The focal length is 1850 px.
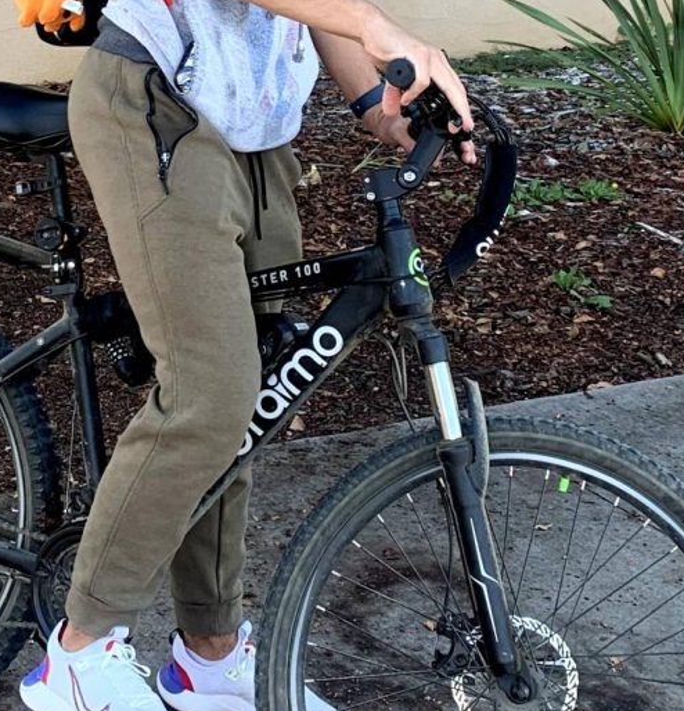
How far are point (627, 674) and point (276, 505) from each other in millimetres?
1002

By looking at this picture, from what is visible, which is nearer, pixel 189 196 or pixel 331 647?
pixel 189 196

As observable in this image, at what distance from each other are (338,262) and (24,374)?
633 mm

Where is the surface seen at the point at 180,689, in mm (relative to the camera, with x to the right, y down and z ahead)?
(-287, 590, 3333)

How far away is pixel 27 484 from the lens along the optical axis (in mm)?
3094

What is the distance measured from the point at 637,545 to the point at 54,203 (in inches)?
67.8

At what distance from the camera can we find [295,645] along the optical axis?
2.76 metres

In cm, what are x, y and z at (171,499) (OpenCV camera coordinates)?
(-26, 22, 284)

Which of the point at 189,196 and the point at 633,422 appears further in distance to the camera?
the point at 633,422

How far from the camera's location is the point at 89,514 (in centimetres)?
294

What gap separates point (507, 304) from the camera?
5581 millimetres

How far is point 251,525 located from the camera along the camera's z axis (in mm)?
4098

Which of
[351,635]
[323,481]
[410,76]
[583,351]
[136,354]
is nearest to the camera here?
[410,76]

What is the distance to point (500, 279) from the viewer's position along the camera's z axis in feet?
18.9

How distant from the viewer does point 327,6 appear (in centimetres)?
245

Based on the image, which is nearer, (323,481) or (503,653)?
(503,653)

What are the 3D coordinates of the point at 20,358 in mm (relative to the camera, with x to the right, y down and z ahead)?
(-535, 4, 3071)

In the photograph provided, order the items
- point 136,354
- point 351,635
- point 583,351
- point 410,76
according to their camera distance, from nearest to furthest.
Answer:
1. point 410,76
2. point 136,354
3. point 351,635
4. point 583,351

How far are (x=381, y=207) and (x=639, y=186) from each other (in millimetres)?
4213

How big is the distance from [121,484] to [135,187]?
46 centimetres

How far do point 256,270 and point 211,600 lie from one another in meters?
0.64

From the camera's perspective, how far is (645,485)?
8.80 feet

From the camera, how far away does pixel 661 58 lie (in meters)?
7.34
